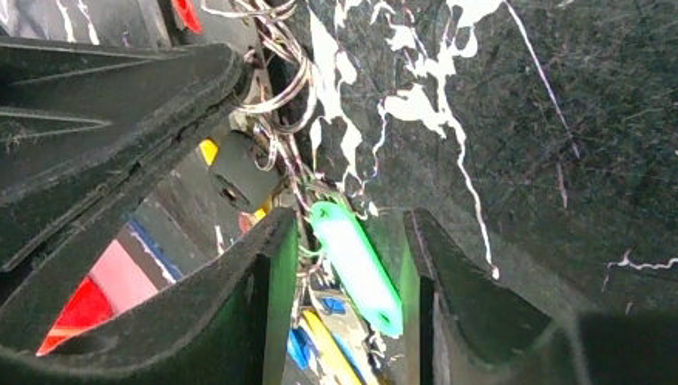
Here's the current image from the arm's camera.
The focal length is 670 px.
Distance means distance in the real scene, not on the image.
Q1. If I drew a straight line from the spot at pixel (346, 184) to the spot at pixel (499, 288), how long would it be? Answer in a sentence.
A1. From the spot at pixel (346, 184) to the spot at pixel (499, 288) it is 10.1 cm.

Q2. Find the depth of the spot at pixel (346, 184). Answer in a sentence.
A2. Looking through the camera, the spot at pixel (346, 184) is about 19.3 cm away.

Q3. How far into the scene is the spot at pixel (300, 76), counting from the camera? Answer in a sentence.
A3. Measured from the camera, the spot at pixel (300, 76) is 18.2 cm away.

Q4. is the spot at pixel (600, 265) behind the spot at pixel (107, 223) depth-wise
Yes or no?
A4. No.

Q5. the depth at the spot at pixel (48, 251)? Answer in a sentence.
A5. From the lens, the spot at pixel (48, 251) is about 17.3 cm away.

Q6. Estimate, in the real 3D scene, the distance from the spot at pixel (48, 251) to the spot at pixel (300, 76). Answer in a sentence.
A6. The real-world distance between the spot at pixel (48, 251) and the spot at pixel (300, 76) is approximately 7.8 cm.

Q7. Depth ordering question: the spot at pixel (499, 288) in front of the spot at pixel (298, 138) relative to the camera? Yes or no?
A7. Yes.

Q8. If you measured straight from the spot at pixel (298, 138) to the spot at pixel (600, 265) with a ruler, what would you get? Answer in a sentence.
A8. The real-world distance between the spot at pixel (298, 138) and the spot at pixel (600, 265) is approximately 10.2 cm.

